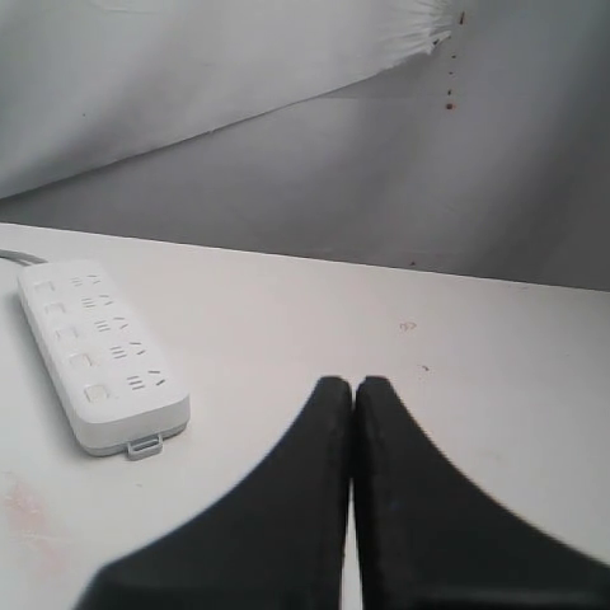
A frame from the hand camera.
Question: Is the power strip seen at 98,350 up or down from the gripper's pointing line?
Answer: down

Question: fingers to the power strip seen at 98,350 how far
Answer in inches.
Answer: 15.0

